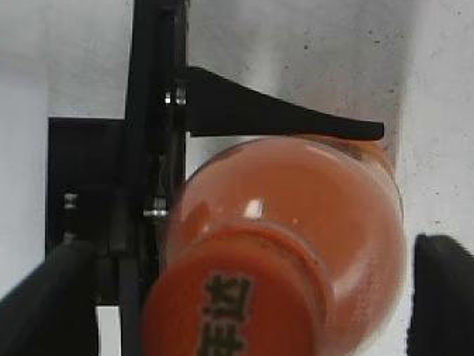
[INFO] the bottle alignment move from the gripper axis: 0.3 cm to the right, then 1.0 cm up
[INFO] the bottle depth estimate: 10.6 cm
